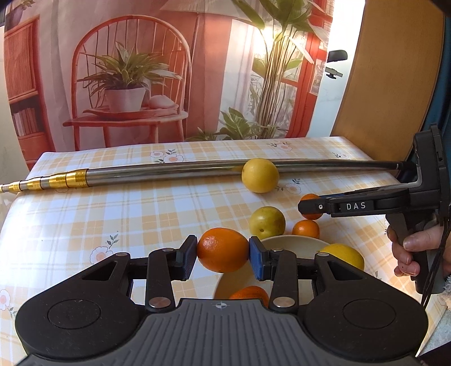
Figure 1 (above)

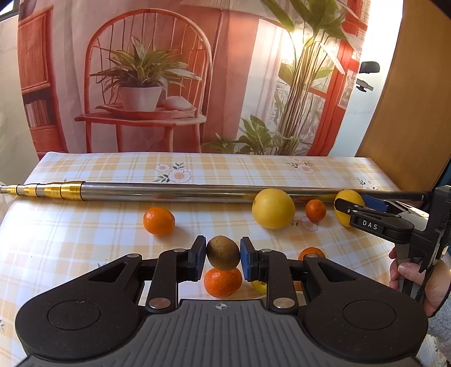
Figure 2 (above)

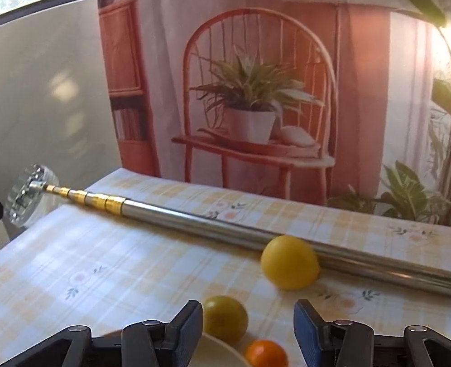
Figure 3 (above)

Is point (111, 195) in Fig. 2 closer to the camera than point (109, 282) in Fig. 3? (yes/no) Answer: yes
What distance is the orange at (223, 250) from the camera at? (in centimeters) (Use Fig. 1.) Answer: 12.8
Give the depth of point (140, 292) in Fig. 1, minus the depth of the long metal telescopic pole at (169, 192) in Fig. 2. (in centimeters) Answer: -9.6
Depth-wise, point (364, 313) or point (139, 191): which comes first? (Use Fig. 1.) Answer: point (364, 313)
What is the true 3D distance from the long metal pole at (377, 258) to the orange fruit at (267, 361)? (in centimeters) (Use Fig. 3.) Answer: 17.5
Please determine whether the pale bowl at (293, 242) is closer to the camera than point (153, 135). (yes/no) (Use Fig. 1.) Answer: yes
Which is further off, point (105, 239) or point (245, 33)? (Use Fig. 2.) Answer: point (245, 33)
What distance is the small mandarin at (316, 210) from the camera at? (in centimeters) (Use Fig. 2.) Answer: 30.1
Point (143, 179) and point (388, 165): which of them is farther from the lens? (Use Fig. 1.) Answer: point (388, 165)
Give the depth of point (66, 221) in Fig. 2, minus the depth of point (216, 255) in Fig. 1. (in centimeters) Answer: 11.6
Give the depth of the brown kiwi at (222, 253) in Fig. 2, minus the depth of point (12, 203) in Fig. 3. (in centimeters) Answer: -53.9
